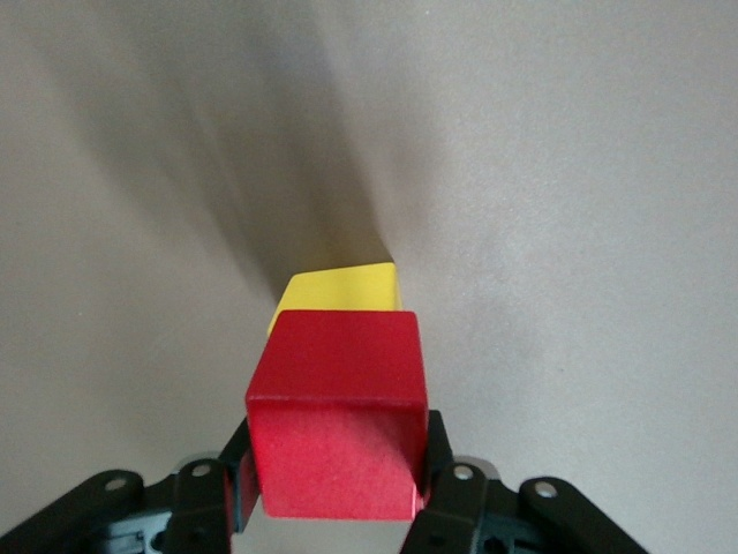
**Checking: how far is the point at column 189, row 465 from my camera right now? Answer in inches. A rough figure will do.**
5 inches

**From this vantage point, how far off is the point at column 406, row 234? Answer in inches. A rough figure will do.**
8 inches

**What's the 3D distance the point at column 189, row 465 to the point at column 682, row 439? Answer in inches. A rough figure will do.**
10 inches

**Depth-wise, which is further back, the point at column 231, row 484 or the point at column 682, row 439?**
the point at column 682, row 439

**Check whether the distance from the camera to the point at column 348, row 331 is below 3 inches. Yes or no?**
no

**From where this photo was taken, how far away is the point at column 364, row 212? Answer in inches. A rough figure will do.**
8 inches

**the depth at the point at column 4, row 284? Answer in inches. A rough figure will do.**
9 inches

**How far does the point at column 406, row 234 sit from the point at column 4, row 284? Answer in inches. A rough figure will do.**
8 inches

